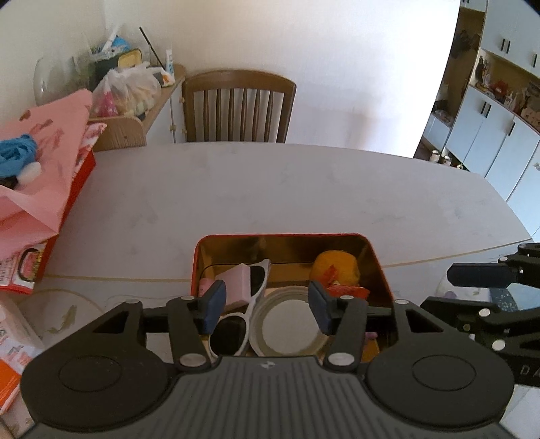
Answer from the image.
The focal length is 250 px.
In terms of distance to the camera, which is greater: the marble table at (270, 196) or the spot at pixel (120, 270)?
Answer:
The marble table at (270, 196)
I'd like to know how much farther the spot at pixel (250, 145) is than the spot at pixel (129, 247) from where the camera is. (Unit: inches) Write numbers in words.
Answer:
Eight inches
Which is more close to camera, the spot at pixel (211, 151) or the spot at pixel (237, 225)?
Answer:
The spot at pixel (237, 225)
